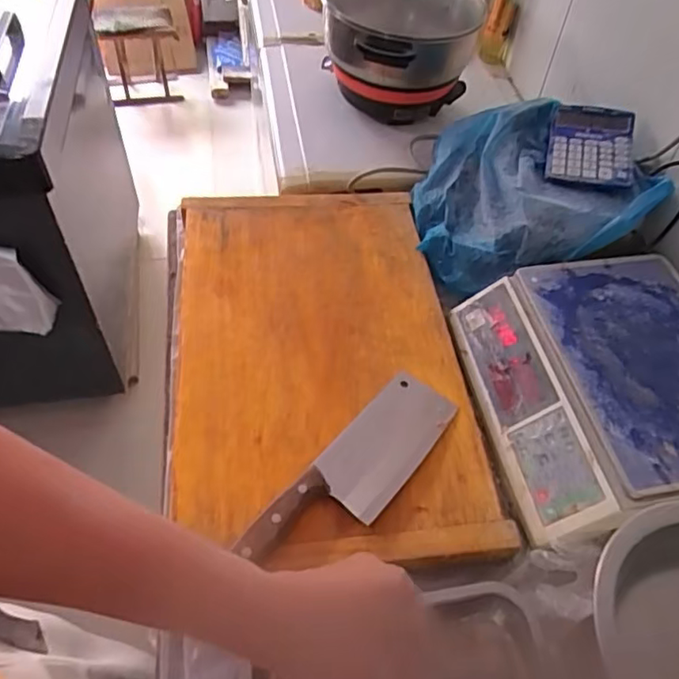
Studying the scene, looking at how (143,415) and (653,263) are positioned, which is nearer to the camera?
(653,263)

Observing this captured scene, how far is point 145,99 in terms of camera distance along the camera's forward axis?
2.577 meters

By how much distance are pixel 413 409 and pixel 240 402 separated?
0.206 meters

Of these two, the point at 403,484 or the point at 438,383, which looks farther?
the point at 438,383

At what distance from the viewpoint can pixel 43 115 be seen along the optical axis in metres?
1.082

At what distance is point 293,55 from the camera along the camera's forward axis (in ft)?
4.255

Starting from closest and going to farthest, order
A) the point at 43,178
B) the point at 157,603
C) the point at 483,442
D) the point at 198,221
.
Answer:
the point at 157,603
the point at 483,442
the point at 198,221
the point at 43,178

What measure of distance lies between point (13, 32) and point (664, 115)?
55.44 inches

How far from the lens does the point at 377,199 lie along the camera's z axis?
0.978m

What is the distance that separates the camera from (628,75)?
1.232 meters

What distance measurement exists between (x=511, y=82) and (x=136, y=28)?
1823 millimetres

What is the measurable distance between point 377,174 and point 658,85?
736mm

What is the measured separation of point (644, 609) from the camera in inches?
10.48

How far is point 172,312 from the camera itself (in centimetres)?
83.2

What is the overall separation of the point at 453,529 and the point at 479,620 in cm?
8.9

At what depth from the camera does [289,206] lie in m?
0.943

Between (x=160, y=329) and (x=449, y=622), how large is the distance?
1495 millimetres

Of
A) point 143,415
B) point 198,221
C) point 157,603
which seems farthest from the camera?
point 143,415

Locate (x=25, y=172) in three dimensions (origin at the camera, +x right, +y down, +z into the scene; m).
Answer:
(-0.536, -0.286, 1.017)

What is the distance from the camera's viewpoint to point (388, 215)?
956mm

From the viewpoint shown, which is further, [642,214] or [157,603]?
[642,214]

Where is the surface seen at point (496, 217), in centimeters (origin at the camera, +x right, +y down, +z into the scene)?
(22.7, -17.7, 83.5)

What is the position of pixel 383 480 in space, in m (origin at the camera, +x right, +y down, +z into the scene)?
(0.048, 0.151, 0.641)
